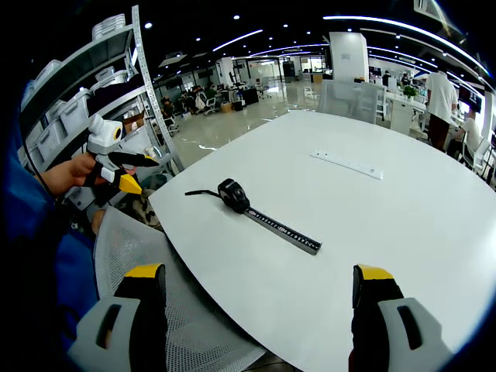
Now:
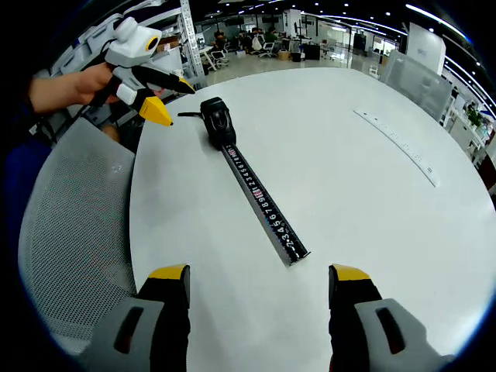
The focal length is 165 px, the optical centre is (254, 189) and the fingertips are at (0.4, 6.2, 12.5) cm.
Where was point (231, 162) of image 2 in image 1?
[256, 218]
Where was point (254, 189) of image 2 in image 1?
[278, 227]
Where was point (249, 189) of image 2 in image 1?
[276, 229]
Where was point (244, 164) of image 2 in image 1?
[264, 217]
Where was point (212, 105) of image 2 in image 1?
[231, 186]
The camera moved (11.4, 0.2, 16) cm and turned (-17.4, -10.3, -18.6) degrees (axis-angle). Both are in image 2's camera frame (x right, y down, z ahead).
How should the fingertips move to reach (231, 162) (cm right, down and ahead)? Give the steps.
Same point in image 1: (256, 218)
Lens distortion: small
Without the rotation = (256, 218) rotated by (17.4, 10.3, 18.6) degrees = (284, 172)
Disparity in x = 284 - 231 = 53 px
Pixels from centre = 284 - 254 = 30 px
Depth = (focal length × move right - pixels from centre × move ahead) / disparity = (165 × 11.4 - 30 × 16) / 53 = (1881 - 480) / 53 = 1401 / 53 = 26.4 cm
Right of the camera ≈ -3.7 cm
Down from the camera ≈ -4.5 cm
From the fingertips = (right, down, depth) - fingertips = (-3.7, -4.5, 26.4) - (0.4, 6.2, 12.5) = (-4.1, -10.7, 13.9) cm
Between the fingers? no
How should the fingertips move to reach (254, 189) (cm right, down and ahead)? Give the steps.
Same point in image 1: (278, 227)
Lens distortion: small
Without the rotation = (278, 227) rotated by (17.4, 10.3, 18.6) degrees = (302, 188)
Disparity in x = 302 - 254 = 48 px
Pixels from centre = 302 - 254 = 48 px
Depth = (focal length × move right - pixels from centre × move ahead) / disparity = (165 × 11.4 - 48 × 16) / 48 = (1881 - 768) / 48 = 1113 / 48 = 23.2 cm
Right of the camera = (x - centre x) × depth / focal length = (254 - 254) × 23.2 / 165 = 0.0 cm
Down from the camera = (y - centre y) × depth / focal length = (189 - 189) × 23.2 / 165 = 0.0 cm
From the fingertips = (right, down, depth) - fingertips = (0.0, 0.0, 23.2) - (0.4, 6.2, 12.5) = (-0.4, -6.2, 10.7) cm
Between the fingers? no
